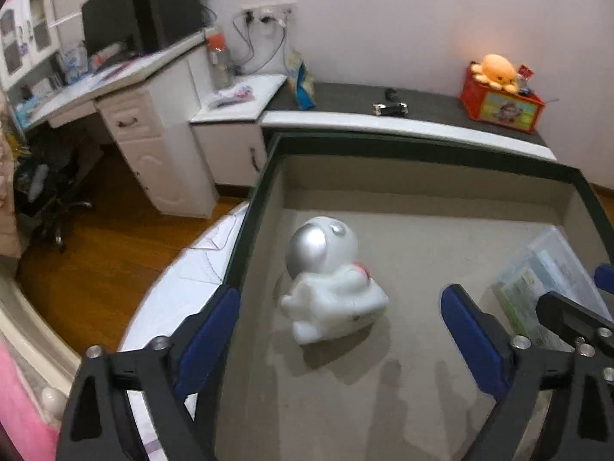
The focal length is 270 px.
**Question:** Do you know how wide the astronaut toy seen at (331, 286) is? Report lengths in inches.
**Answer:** The true width of the astronaut toy seen at (331, 286) is 1.8 inches.

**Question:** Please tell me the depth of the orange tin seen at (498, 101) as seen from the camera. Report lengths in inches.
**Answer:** Relative to the camera, the orange tin seen at (498, 101) sits at a depth of 32.7 inches.

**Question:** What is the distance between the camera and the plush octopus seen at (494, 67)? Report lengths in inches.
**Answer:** In this image, the depth of the plush octopus seen at (494, 67) is roughly 29.7 inches.

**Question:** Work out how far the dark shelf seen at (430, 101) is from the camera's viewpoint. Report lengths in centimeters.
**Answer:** The dark shelf seen at (430, 101) is at a depth of 99.7 centimeters.

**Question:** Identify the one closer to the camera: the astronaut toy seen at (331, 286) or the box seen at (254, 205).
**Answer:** Between the astronaut toy seen at (331, 286) and the box seen at (254, 205), the one more in the foreground is the astronaut toy.

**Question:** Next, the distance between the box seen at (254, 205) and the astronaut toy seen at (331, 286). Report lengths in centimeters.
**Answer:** As the crow flies, the box seen at (254, 205) to the astronaut toy seen at (331, 286) is 6.9 centimeters.

